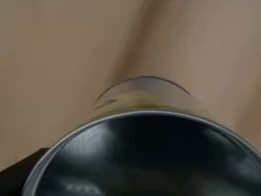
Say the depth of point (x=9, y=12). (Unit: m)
0.238m
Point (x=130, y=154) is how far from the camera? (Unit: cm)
7.7cm
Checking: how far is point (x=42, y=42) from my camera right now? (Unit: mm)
237mm
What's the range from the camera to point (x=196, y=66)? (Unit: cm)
27.6cm
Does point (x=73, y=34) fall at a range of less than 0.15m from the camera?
nope
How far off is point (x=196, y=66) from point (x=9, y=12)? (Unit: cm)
16.8cm
